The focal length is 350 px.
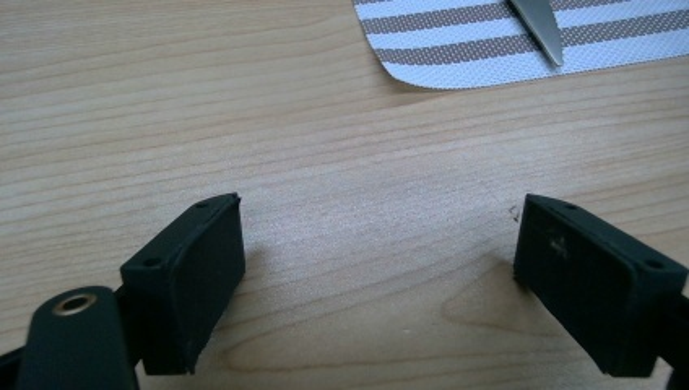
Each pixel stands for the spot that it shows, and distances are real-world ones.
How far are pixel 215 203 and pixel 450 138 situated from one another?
0.083 metres

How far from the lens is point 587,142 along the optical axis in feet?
0.406

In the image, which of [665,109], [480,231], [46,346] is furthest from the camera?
[665,109]

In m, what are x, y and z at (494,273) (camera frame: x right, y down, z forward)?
(0.043, 0.023, 0.102)

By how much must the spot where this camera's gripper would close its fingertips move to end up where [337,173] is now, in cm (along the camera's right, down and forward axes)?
(-1.2, -1.5, 0.4)

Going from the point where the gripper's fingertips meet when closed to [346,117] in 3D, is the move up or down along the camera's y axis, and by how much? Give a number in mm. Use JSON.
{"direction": "up", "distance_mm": 36}

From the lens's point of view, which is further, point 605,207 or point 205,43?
point 205,43

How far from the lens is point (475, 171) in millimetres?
118

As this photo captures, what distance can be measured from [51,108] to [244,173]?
0.270 feet

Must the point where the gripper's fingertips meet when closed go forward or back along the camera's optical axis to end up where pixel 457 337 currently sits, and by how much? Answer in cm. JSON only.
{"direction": "back", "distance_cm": 2.0}

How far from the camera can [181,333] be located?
0.061m

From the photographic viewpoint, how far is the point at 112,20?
0.156 m

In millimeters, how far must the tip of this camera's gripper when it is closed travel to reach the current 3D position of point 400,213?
8

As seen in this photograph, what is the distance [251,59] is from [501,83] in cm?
10.0

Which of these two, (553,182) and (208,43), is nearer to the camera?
(553,182)

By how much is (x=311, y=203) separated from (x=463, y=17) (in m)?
0.112

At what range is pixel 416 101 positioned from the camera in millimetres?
133

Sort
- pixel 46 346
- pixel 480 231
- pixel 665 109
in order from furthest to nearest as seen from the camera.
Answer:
pixel 665 109
pixel 480 231
pixel 46 346

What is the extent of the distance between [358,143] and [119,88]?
0.316 ft

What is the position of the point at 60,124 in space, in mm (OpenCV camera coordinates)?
(-104, -26, 128)

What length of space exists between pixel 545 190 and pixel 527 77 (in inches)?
2.02

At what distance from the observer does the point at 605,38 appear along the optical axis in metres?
0.149

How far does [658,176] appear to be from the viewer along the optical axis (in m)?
0.117

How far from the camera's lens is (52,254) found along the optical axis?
0.344 feet

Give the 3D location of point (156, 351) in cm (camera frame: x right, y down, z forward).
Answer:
(-3.4, 2.8, 6.2)

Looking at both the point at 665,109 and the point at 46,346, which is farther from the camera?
the point at 665,109

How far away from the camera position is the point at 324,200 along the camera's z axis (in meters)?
0.113
